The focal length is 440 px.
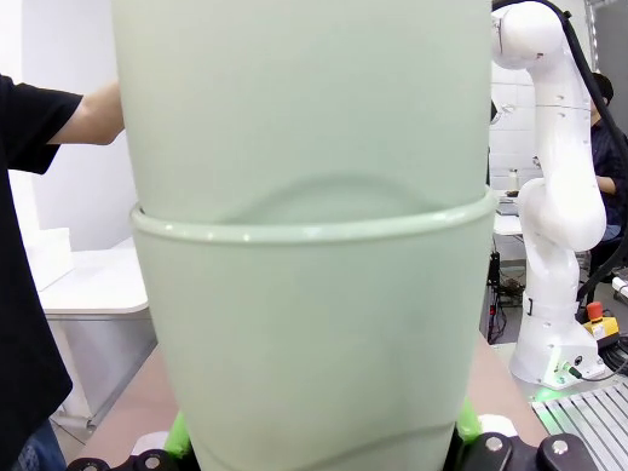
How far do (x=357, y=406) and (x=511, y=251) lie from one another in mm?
3907

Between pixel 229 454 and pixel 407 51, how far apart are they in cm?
8.3

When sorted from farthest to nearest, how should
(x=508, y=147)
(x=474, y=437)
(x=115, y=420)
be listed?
(x=508, y=147) > (x=115, y=420) > (x=474, y=437)

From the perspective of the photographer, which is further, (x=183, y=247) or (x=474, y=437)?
(x=474, y=437)

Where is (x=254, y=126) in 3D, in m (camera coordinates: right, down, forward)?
(-0.009, -0.016, 0.063)

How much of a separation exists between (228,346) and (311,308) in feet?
0.056

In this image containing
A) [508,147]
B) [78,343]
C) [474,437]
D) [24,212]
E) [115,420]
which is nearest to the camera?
[474,437]

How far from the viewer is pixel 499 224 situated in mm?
2040

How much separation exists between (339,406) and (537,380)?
873mm

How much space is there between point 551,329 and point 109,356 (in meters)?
2.212

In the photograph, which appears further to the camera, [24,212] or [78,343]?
[78,343]

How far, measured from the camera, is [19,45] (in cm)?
141.9

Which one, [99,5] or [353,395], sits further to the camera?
[99,5]

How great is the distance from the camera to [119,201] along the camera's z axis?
93.13 inches

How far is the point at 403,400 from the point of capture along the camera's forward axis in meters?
0.078

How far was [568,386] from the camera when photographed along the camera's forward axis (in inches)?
29.32

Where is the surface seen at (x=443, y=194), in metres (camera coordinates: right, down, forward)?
(0.022, -0.007, 0.071)

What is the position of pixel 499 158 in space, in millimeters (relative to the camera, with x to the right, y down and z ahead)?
(1489, -629, 3287)

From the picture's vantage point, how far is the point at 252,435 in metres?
0.079

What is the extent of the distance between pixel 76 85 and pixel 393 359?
2.311 metres

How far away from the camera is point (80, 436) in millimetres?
1750

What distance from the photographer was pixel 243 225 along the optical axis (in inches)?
2.63

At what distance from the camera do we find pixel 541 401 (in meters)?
0.723
